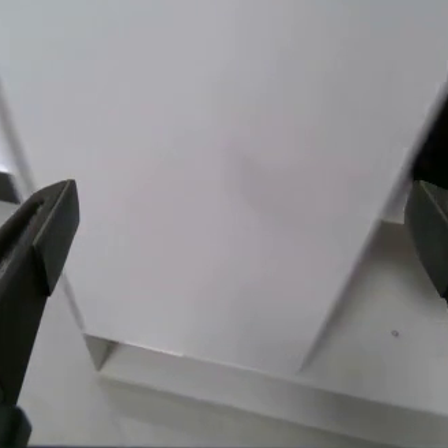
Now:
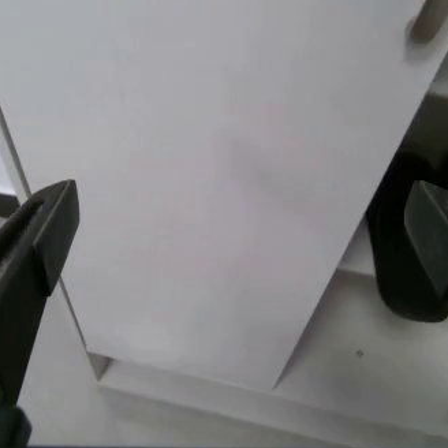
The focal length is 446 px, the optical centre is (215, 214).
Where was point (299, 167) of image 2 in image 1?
[344, 43]
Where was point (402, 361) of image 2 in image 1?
[442, 341]
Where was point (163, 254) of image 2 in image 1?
[168, 193]
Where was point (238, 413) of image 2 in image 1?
[255, 405]
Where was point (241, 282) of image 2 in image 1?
[262, 227]
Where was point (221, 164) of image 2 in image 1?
[242, 48]
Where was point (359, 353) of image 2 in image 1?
[394, 332]
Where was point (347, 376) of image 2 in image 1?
[381, 358]
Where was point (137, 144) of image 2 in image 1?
[133, 24]
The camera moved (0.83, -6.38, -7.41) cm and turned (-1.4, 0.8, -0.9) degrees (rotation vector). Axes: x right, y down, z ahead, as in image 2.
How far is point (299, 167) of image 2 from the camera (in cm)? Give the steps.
Match in image 1: (344, 43)
Lens distortion: small
With the camera's turn undone = (344, 43) rotated by (1.4, -0.8, 0.9) degrees = (341, 33)
Parallax in y = 33 - 167 = -134 px
Pixels from centre = 33 - 214 = -181 px
Depth = (focal length * move down - pixels from centre * move ahead) / parallax = (446 * (-6.38) - (-181) * (-7.41)) / (-134) = (-2845.48 - 1341.21) / (-134) = -4186.69 / (-134) = 31.2 cm
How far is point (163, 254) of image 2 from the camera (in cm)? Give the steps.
Match in image 1: (168, 193)
Lens distortion: small
With the camera's turn undone = (168, 193) rotated by (1.4, -0.8, 0.9) degrees = (162, 181)
Parallax in y = 181 - 254 = -73 px
Pixels from centre = 181 - 214 = -33 px
Depth = (focal length * move down - pixels from centre * move ahead) / parallax = (446 * (-6.38) - (-33) * (-7.41)) / (-73) = (-2845.48 - 244.53) / (-73) = -3090.01 / (-73) = 42.3 cm
